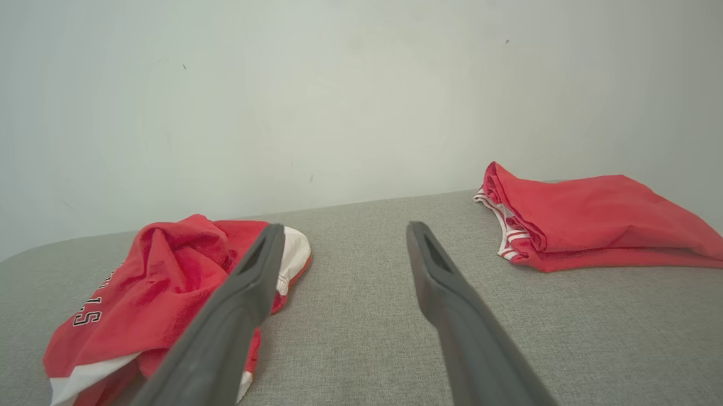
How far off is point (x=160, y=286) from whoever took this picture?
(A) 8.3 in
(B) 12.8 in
(A) 8.3 in
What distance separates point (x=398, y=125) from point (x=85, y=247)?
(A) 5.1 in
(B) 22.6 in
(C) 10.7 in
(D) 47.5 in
(B) 22.6 in
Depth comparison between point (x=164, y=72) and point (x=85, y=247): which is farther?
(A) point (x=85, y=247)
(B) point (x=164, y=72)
(B) point (x=164, y=72)
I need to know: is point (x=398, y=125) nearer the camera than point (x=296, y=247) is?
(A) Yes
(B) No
(B) No
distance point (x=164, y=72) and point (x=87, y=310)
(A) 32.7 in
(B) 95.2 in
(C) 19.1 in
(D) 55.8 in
(C) 19.1 in
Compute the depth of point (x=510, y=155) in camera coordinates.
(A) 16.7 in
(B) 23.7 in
(B) 23.7 in
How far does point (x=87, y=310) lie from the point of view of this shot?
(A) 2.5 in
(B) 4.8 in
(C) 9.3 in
(C) 9.3 in
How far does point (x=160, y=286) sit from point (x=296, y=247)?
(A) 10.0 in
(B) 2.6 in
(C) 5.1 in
(C) 5.1 in
